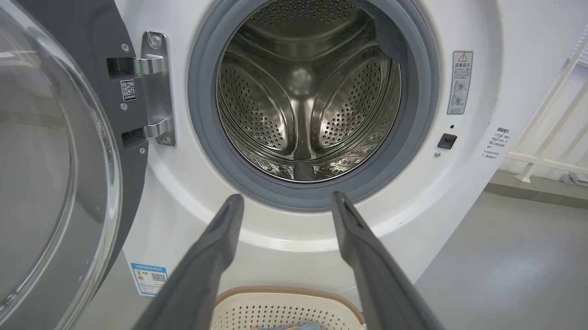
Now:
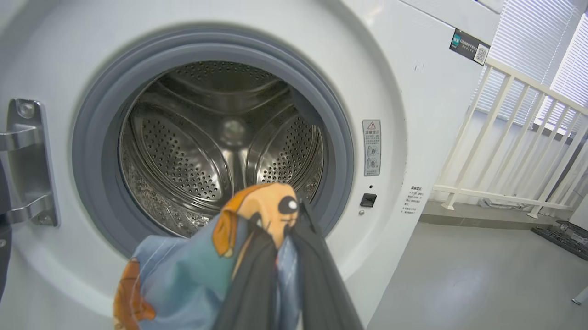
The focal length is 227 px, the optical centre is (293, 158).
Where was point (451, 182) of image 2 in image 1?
[532, 151]
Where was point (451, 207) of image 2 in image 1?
[527, 179]
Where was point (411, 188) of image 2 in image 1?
[498, 129]
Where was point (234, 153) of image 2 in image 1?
[300, 103]
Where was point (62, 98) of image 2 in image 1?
[182, 31]
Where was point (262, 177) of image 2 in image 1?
[325, 128]
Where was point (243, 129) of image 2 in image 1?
[310, 77]
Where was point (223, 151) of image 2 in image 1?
[291, 100]
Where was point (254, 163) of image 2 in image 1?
[319, 113]
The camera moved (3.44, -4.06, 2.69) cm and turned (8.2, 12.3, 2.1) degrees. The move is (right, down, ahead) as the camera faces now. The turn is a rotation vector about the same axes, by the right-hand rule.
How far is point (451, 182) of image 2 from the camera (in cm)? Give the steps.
Match in image 1: (532, 151)
Lens distortion: too large to triangulate
Depth ≈ 121.9 cm
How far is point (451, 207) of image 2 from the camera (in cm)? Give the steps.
Match in image 1: (527, 179)
Lens distortion: too large to triangulate
Depth ≈ 121.8 cm
